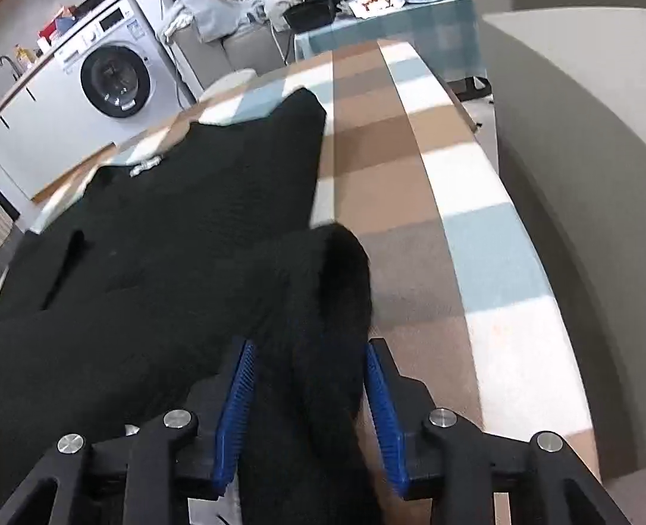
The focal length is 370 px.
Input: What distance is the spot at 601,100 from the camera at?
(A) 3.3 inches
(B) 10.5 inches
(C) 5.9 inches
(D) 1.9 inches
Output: (C) 5.9 inches
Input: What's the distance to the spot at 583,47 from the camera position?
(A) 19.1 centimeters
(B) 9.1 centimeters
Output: (A) 19.1 centimeters
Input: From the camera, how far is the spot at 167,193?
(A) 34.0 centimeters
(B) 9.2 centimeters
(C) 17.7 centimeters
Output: (A) 34.0 centimeters
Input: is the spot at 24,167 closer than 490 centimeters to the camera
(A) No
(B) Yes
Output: (B) Yes
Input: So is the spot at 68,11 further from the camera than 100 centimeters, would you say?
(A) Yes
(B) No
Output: (A) Yes
